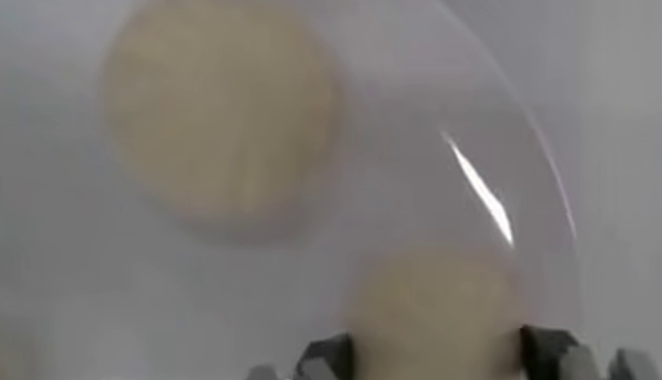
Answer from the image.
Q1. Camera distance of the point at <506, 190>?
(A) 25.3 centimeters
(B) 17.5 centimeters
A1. A

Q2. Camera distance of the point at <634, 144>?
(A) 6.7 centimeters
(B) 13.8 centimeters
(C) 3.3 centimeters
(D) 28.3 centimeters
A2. D

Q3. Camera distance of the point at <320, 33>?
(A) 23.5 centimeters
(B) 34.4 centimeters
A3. A

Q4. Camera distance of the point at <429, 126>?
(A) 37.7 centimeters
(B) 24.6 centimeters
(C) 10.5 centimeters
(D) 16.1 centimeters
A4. B

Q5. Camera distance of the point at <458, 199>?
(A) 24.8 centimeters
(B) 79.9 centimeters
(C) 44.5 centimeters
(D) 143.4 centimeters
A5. A

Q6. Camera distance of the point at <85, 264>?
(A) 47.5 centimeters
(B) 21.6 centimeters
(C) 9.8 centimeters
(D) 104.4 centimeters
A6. B

